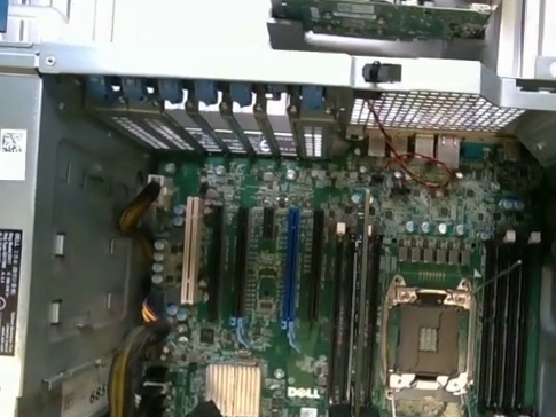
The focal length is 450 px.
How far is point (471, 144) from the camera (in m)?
0.36
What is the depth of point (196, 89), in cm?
25.4
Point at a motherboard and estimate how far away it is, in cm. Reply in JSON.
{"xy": [316, 284], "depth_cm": 36.8}
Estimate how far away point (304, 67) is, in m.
0.23
